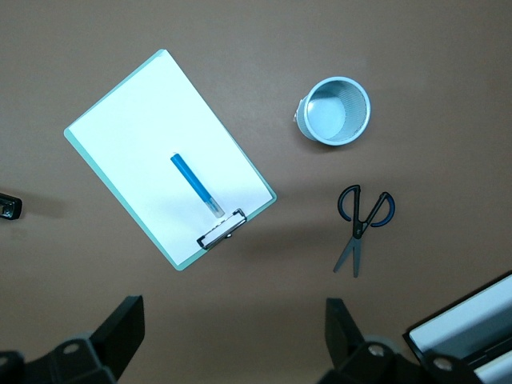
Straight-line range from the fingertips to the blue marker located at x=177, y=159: 38 centimeters.
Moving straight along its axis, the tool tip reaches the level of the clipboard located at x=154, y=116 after 37 centimeters.
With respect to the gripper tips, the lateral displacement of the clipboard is 16 centimeters left.
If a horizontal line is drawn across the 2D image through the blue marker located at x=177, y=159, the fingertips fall below it.
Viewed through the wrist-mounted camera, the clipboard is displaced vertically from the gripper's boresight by 15 centimeters up.
